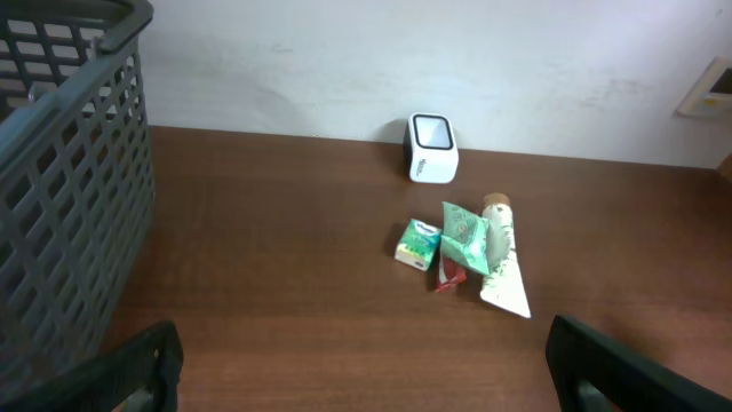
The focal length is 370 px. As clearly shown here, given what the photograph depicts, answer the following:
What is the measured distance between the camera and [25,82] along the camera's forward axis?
18.53 inches

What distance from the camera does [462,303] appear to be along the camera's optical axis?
513mm

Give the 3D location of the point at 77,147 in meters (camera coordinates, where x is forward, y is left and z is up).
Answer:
(0.293, 0.230, 0.048)

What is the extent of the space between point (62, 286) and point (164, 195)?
307 millimetres

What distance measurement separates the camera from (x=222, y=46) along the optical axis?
2.127ft

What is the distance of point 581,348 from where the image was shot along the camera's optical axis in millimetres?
77

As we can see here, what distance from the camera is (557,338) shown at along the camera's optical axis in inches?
3.44

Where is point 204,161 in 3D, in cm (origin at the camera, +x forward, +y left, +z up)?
(66.5, 29.1, 8.1)

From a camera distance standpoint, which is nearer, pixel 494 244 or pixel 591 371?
pixel 591 371

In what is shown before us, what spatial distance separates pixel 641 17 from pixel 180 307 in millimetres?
908

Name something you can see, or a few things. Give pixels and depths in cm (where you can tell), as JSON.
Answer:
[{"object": "small green-and-white box", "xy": [418, 243], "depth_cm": 54.7}, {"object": "teal packet", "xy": [466, 238], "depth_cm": 52.4}, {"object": "white barcode scanner", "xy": [432, 145], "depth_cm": 69.6}, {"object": "dark mesh basket", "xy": [69, 160]}]

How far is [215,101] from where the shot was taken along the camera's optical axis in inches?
27.99

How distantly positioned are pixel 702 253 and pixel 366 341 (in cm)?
67.4

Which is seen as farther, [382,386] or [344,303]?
[344,303]

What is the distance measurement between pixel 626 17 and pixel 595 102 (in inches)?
6.68

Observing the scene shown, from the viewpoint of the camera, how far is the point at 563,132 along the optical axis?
83.9cm

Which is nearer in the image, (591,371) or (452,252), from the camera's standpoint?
(591,371)

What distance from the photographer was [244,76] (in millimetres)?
685
